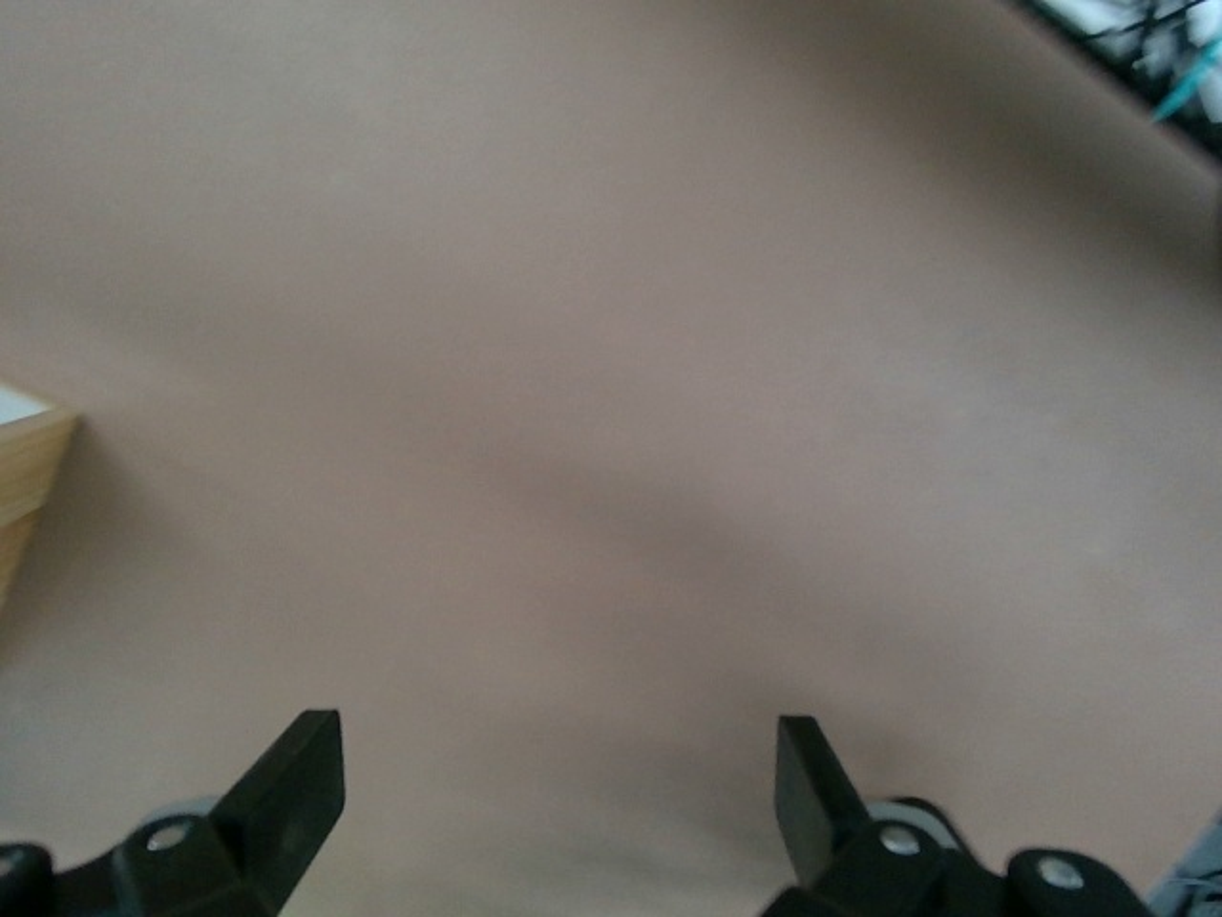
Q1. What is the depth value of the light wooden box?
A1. Approximately 45.9 centimetres

